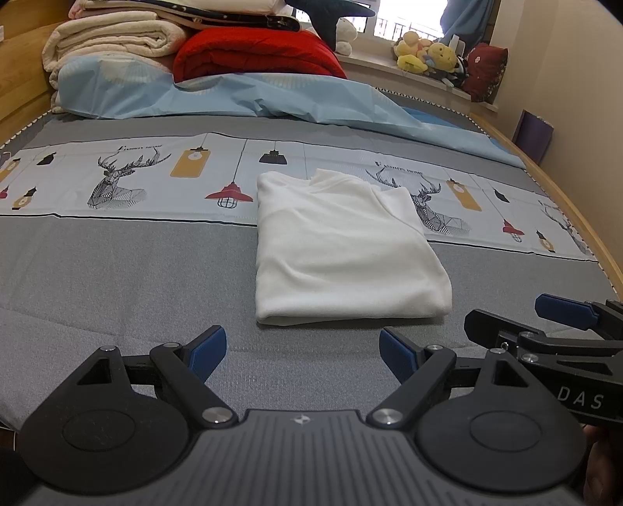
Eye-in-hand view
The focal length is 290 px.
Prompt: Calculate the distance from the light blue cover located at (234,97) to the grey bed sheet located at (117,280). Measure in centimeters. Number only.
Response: 68

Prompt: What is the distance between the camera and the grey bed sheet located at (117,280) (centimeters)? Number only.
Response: 32

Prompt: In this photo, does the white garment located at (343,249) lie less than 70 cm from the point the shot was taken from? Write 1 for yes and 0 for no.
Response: 1

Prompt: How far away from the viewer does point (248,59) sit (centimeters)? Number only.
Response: 72

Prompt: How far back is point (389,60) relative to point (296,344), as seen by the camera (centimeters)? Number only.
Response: 111

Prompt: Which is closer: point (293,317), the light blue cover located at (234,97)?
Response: point (293,317)

